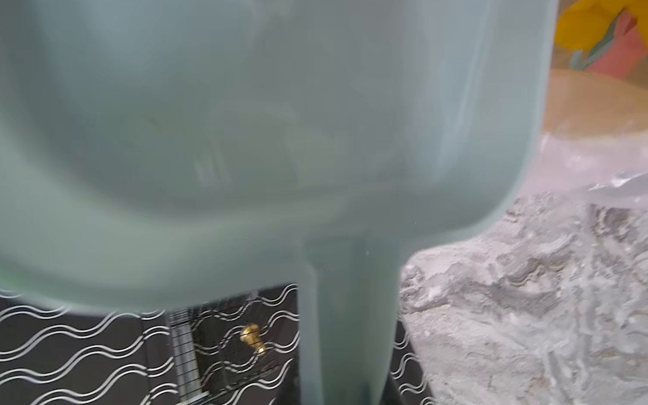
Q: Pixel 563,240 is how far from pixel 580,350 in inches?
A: About 4.7 inches apart.
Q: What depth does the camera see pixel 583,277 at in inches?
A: Maybe 12.0 inches.
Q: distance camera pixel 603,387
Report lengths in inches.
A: Its depth is about 11.8 inches.
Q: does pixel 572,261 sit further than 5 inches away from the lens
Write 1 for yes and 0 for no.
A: 1
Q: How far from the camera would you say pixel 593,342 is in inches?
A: Its depth is about 11.9 inches.
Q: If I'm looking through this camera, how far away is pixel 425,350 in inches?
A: Around 21.1 inches.
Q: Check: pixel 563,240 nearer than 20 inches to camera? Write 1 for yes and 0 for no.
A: 1
